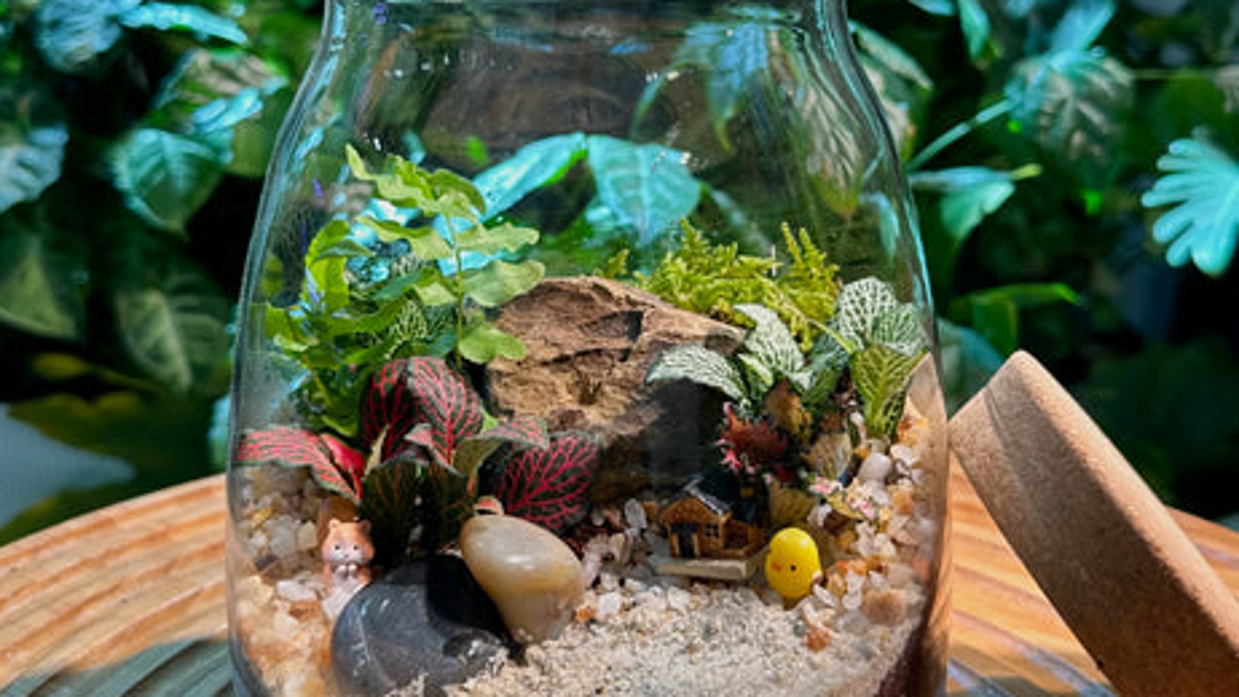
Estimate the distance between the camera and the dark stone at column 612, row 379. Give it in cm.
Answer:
47.8cm
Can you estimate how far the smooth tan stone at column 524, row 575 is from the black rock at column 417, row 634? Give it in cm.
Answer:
2.5cm
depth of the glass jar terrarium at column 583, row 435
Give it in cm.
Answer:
46.6cm
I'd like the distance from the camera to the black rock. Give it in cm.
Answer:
44.3cm
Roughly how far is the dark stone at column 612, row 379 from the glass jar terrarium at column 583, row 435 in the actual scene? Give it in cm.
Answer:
1.7cm
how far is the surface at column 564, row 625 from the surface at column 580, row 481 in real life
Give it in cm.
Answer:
3.0cm
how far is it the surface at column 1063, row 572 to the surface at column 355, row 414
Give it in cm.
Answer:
16.0cm
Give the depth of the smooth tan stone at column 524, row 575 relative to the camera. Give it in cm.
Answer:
44.3cm
